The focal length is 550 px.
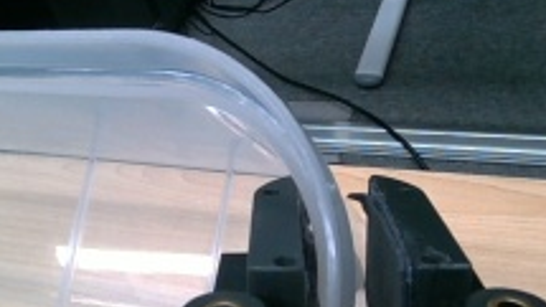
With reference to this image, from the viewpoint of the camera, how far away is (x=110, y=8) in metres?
1.499

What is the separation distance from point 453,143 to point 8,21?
1.105 metres

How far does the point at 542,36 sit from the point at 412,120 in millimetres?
408

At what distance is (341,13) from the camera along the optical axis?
1.579 meters

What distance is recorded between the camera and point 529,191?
278 millimetres

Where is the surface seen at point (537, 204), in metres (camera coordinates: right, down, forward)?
(0.133, 0.026, 0.272)

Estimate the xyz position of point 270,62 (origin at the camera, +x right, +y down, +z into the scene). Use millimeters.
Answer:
(-5, -244, 1509)

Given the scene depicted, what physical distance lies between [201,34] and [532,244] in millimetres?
1520

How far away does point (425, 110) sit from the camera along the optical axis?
4.123 feet

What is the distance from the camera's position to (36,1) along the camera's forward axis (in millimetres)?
1443

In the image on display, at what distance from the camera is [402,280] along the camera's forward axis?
0.074 meters

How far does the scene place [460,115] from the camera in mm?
1226

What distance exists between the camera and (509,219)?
0.270 meters

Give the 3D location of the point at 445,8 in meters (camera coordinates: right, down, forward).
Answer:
(0.466, -0.388, 1.492)

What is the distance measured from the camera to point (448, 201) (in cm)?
28.5
